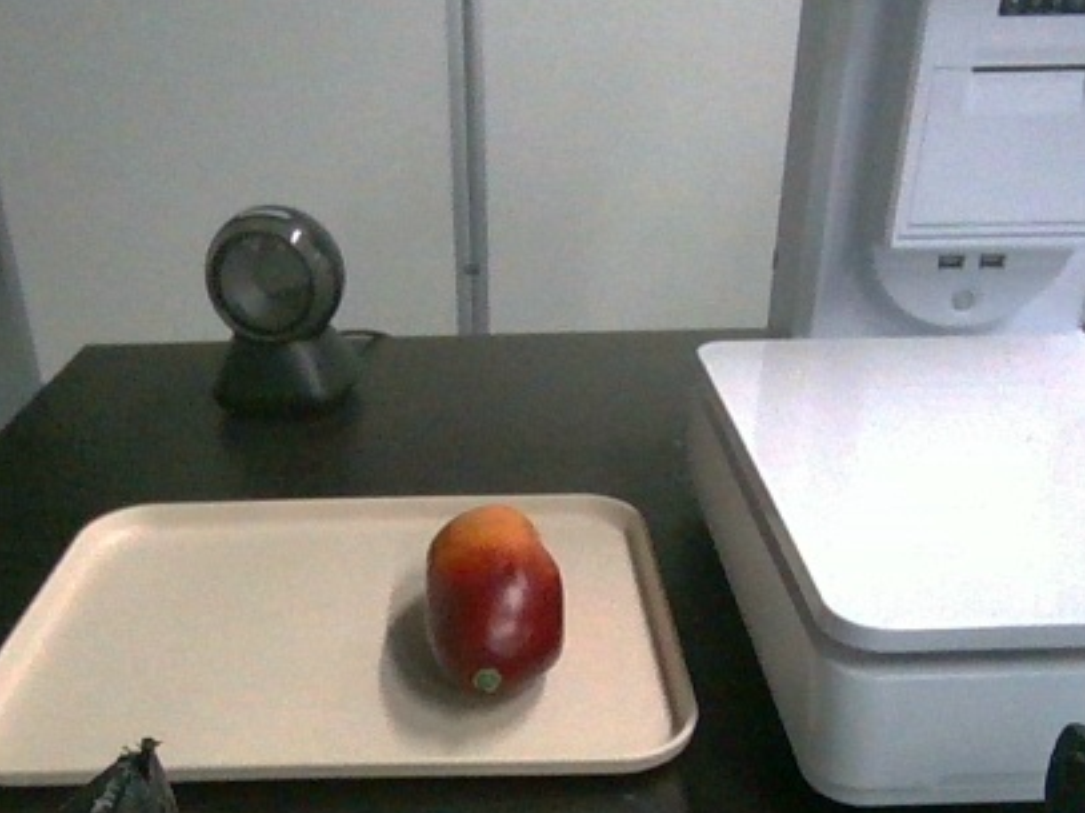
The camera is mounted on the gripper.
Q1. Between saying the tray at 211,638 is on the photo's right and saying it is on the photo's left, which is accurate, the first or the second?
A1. the second

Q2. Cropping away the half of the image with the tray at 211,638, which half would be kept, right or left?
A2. right

